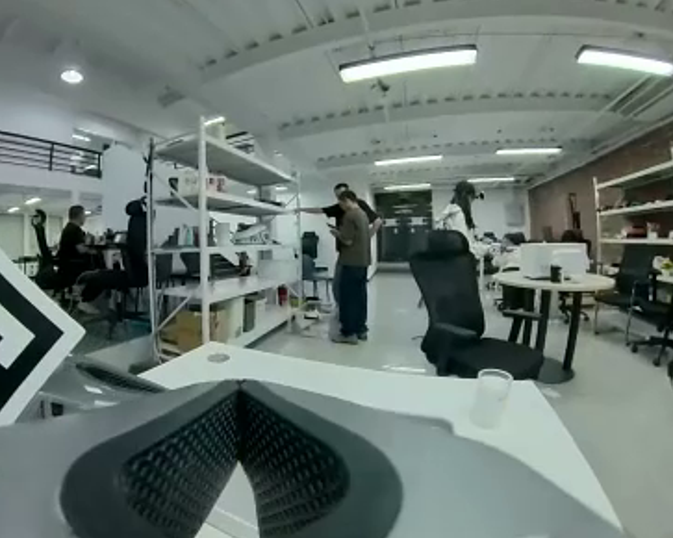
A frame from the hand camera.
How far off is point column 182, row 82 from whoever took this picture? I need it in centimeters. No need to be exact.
187 centimeters or so.
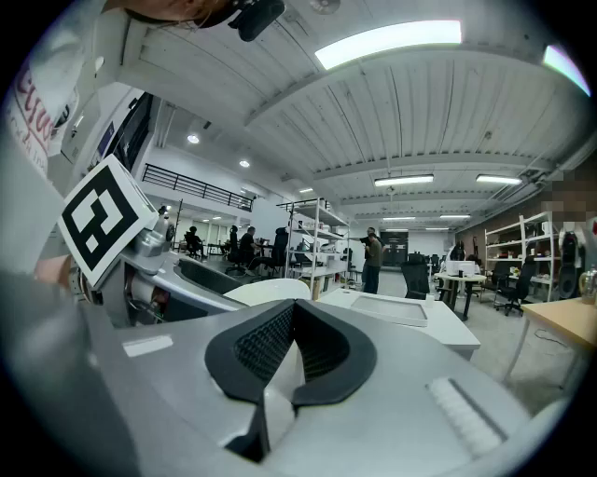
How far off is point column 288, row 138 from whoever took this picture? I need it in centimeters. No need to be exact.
188 centimeters or so.
